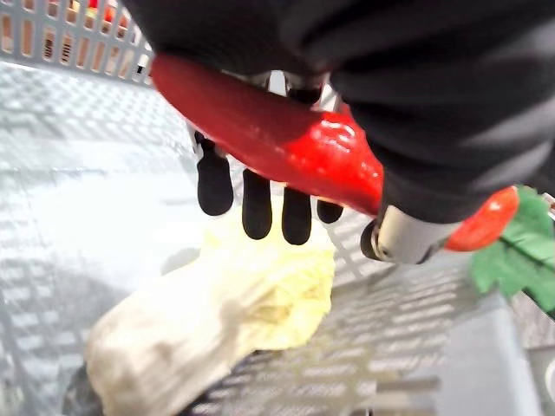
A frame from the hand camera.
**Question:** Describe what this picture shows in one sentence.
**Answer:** A black robotic hand holds a shiny red, elongated item that looks like a pepper above a grey plastic basket with a pale yellow leafy item and a whitish, rounded long item in it.

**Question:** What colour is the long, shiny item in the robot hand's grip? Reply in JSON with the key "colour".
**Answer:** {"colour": "red"}

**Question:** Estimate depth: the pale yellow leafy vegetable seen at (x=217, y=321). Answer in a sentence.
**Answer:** In camera coordinates, the pale yellow leafy vegetable seen at (x=217, y=321) has a depth of 183 millimeters.

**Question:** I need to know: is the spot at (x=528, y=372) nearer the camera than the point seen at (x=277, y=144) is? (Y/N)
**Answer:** N.

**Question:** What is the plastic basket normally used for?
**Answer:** Holding or carrying things

